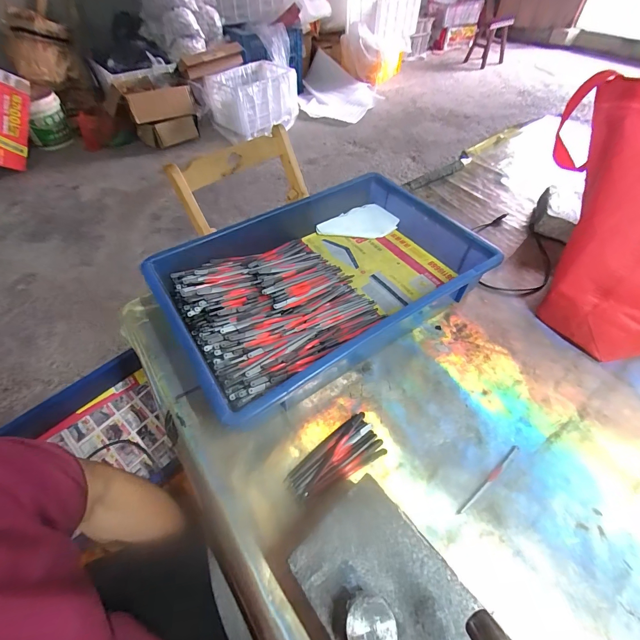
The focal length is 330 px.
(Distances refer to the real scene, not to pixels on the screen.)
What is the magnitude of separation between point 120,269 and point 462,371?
4.669ft

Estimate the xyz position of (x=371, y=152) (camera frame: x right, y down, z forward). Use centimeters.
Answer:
(31.2, -100.7, 197.5)

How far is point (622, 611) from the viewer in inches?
11.21

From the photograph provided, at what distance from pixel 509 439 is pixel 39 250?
78.27 inches

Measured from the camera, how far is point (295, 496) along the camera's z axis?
1.114ft

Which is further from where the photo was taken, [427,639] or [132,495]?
[132,495]

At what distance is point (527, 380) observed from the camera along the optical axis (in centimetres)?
41.8

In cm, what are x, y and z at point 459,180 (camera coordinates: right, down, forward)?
(30.5, -30.4, 71.8)

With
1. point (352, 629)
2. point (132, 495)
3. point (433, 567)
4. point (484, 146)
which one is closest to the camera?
point (352, 629)

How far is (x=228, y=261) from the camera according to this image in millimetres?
520

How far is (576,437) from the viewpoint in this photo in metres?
0.372

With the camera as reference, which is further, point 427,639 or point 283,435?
point 283,435

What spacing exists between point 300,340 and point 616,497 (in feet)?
1.210

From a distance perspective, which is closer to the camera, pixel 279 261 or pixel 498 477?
pixel 498 477

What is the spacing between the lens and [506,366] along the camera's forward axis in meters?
0.431

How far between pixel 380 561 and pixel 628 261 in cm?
43.3

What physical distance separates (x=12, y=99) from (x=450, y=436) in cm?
290.6

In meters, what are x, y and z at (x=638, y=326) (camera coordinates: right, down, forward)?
(0.394, 0.008, 0.405)

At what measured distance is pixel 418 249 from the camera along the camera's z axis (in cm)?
56.6

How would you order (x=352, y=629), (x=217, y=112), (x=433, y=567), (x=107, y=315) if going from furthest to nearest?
1. (x=217, y=112)
2. (x=107, y=315)
3. (x=433, y=567)
4. (x=352, y=629)

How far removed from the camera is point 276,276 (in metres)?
0.475

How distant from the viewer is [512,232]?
24.17 inches

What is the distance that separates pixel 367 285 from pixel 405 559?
0.357 metres
